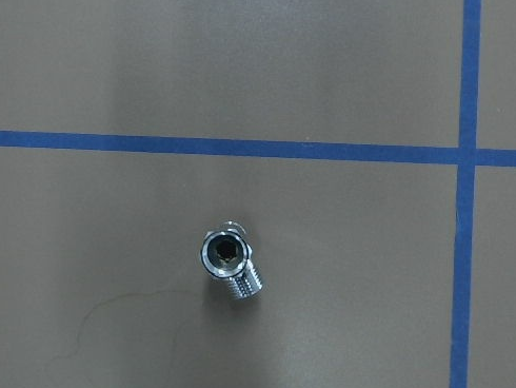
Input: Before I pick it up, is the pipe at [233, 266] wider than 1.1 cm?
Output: yep
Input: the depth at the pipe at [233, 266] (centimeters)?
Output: 24.6 cm
